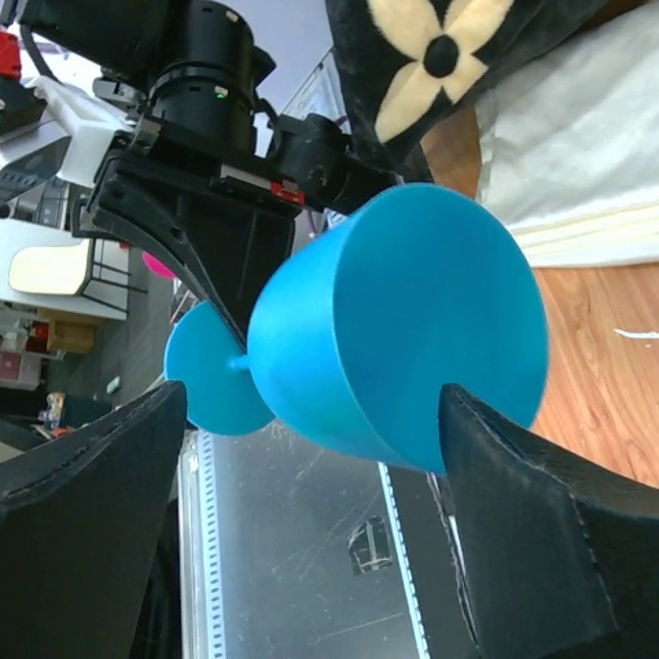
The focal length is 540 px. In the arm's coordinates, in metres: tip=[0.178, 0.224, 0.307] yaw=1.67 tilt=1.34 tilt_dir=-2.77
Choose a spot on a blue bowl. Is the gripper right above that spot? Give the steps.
Blue bowl: pixel (415, 298)
Going straight down, the gripper lands at: (316, 397)
Error right in the picture ~ 0.022 m
Error up in the picture ~ 0.028 m
Picture right, in the arm's axes = (cos(yaw), sin(yaw)) = (cos(1.67), sin(1.67)) = (-0.099, 0.995)
Picture up, in the arm's axes = (-sin(yaw), cos(yaw)) = (-0.995, -0.099)
Move = error right * picture right + error up * picture up = 0.022 * (-0.099, 0.995) + 0.028 * (-0.995, -0.099) = (-0.030, 0.019) m
New position = tip + move = (0.178, 0.224) + (-0.030, 0.019) = (0.148, 0.243) m
Length of the move = sqrt((-0.030)**2 + 0.019**2) = 0.036 m
Lined up (within 0.02 m)? 0.036 >= 0.02, so no
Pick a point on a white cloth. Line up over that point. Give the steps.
White cloth: pixel (629, 144)
Going straight down, the gripper lands at: (316, 397)
Error right in the picture ~ 0.016 m
Error up in the picture ~ 0.227 m
Picture right, in the arm's axes = (cos(yaw), sin(yaw)) = (cos(1.67), sin(1.67)) = (-0.099, 0.995)
Picture up, in the arm's axes = (-sin(yaw), cos(yaw)) = (-0.995, -0.099)
Move = error right * picture right + error up * picture up = 0.016 * (-0.099, 0.995) + 0.227 * (-0.995, -0.099) = (-0.227, -0.007) m
New position = tip + move = (0.178, 0.224) + (-0.227, -0.007) = (-0.049, 0.217) m
Length of the move = sqrt((-0.227)**2 + (-0.007)**2) = 0.227 m
Lined up to begin with (within 0.02 m)? 0.227 >= 0.02, so no
